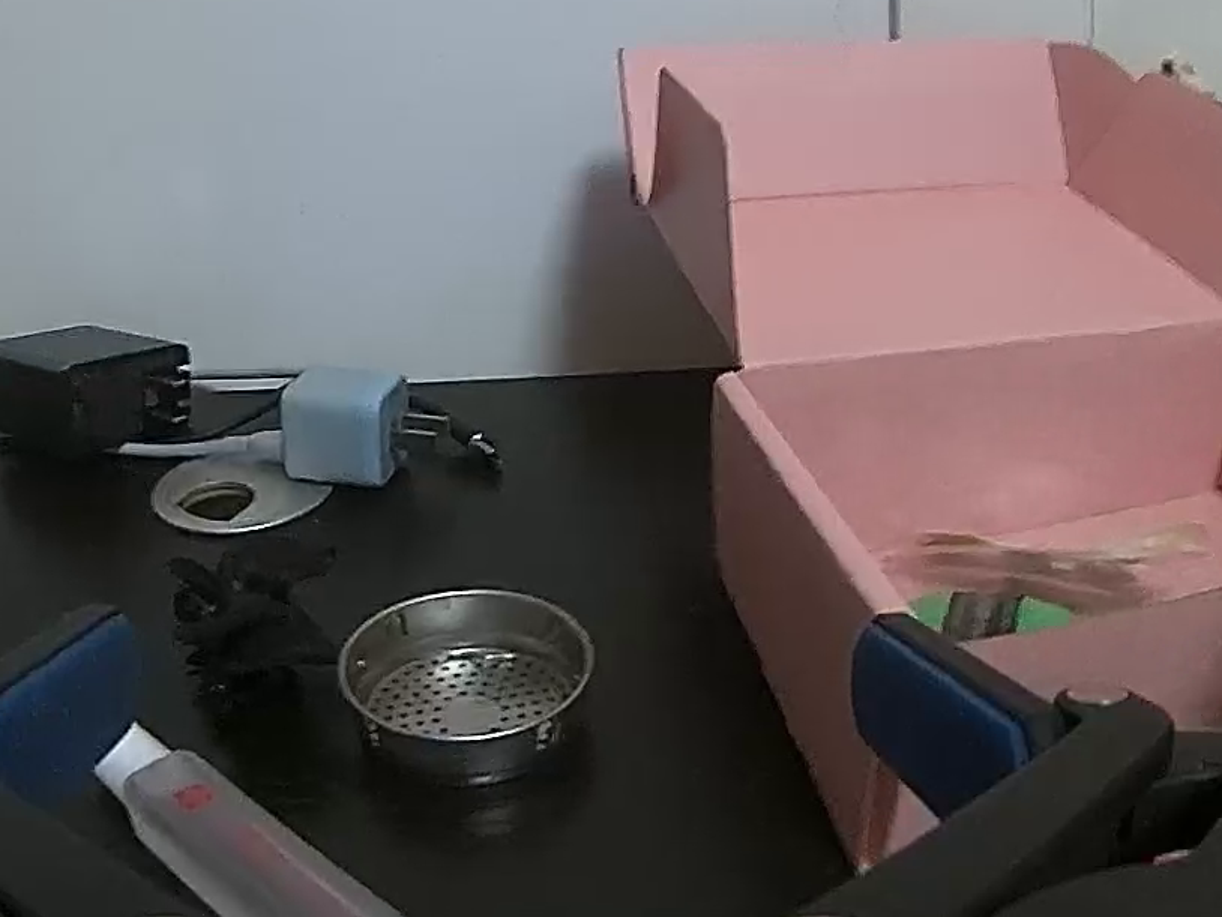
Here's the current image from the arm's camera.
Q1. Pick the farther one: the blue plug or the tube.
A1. the blue plug

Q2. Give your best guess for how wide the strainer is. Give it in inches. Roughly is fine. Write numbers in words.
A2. two inches

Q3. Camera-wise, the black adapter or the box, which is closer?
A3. the box

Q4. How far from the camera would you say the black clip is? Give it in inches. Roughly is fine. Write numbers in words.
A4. nine inches

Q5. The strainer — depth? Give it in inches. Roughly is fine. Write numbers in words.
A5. ten inches

